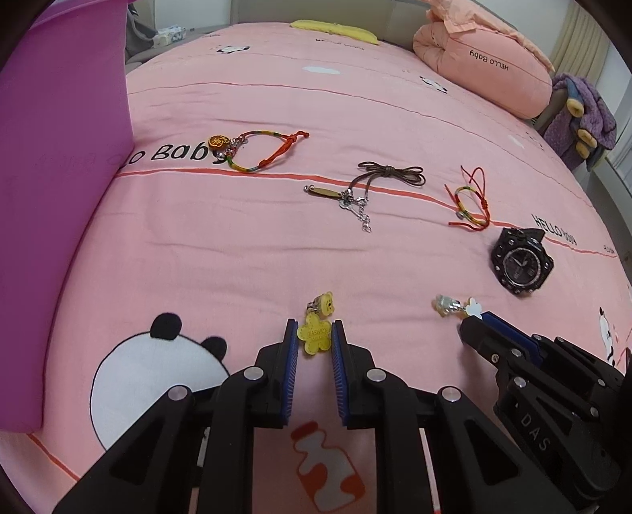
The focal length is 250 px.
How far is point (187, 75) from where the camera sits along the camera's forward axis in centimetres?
32.8

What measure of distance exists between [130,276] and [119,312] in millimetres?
25

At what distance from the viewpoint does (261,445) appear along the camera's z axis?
0.298ft

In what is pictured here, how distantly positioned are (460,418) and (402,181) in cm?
20.7

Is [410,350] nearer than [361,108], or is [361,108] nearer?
[410,350]

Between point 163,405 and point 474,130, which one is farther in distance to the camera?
point 474,130

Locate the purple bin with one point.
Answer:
[53, 177]

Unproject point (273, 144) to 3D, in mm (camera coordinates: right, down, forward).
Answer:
(-40, -106, 214)

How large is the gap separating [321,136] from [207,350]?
0.222m

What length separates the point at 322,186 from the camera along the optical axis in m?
0.191

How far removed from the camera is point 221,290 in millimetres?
132

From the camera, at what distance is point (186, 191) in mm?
167

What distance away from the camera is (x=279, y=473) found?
0.084 m

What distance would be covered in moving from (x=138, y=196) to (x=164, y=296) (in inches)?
3.89

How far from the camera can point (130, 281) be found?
12.3cm

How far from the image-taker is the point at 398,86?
43.0cm

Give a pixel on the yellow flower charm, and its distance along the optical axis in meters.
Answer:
[313, 335], 0.123 meters

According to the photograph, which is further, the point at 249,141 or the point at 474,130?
the point at 474,130

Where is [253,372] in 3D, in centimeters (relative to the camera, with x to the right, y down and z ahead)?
(-2.2, 4.0, 7.8)
